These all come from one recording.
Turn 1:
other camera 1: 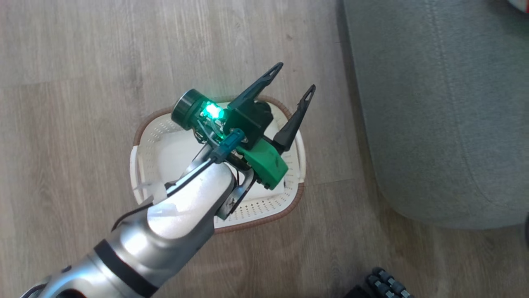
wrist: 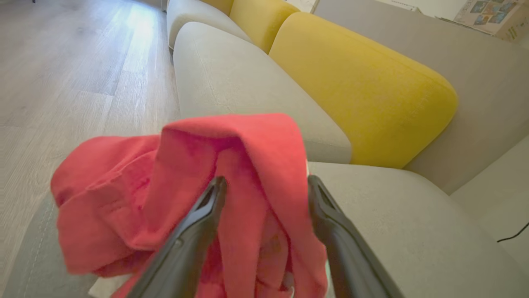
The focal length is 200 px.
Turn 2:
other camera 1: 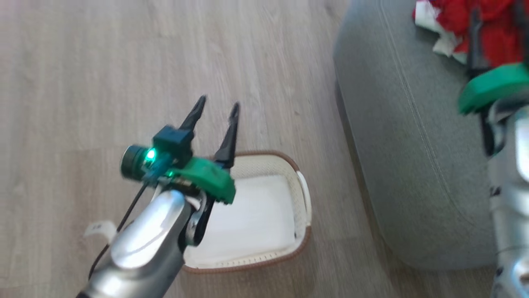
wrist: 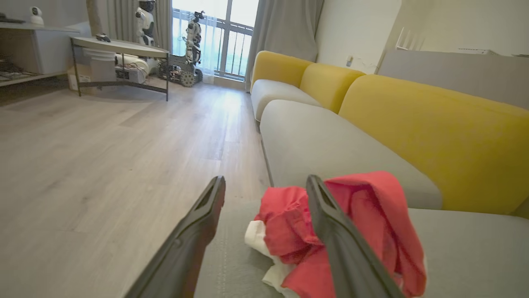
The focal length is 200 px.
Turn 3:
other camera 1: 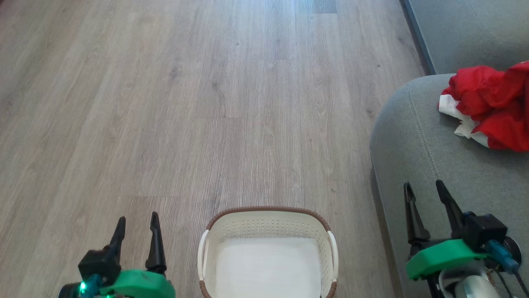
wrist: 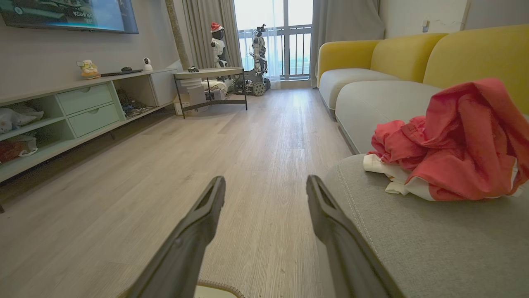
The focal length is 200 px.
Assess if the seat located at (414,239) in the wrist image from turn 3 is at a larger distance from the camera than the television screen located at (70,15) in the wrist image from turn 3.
Nope
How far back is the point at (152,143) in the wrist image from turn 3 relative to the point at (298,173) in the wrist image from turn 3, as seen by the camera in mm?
That's about 568 millimetres.
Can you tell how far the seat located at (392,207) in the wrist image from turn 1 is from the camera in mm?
About 467 millimetres from the camera.
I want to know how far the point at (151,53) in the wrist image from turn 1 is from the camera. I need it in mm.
I'd estimate 1470 millimetres.
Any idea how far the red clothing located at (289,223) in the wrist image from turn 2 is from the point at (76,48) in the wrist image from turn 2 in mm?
Roughly 2334 millimetres.
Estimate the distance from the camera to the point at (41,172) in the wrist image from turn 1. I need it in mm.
Depth: 561 millimetres.
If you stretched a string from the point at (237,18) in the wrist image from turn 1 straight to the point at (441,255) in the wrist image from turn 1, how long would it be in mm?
Straight line: 2330 millimetres.
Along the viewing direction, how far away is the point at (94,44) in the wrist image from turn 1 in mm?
Roughly 1250 millimetres from the viewpoint.
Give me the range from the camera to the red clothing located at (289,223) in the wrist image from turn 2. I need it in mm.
Depth: 243 millimetres.
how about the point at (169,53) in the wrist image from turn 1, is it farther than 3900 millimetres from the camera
Nope
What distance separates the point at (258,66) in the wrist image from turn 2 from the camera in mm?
I'd estimate 2699 millimetres.
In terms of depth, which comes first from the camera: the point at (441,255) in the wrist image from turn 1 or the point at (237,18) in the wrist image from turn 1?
The point at (441,255) in the wrist image from turn 1, I think.
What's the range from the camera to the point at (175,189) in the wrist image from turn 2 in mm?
Estimated at 953 millimetres.
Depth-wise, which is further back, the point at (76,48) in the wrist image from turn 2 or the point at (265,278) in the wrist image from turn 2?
The point at (76,48) in the wrist image from turn 2 lies farther out.
